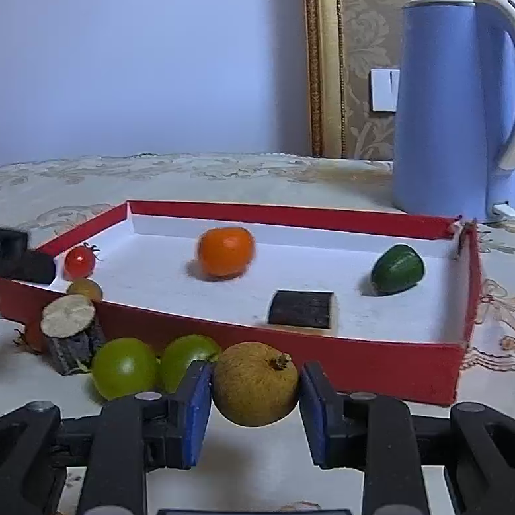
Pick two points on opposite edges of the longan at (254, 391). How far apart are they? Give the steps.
Physical size ~ 2.4 cm
Edge pixels: (252, 427), (259, 342)
Apparent size = sqrt((259 - 252)**2 + (427 - 342)**2) = 85 px
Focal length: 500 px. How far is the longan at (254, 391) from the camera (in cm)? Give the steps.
Depth = focal length * physical size / apparent size = 500 * 2.4 / 85 = 14.1 cm
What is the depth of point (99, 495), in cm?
6.1
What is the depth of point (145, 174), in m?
0.717
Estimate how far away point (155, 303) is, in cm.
34.5
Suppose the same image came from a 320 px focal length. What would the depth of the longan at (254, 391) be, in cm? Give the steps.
Depth = focal length * physical size / apparent size = 320 * 2.4 / 85 = 9.0 cm
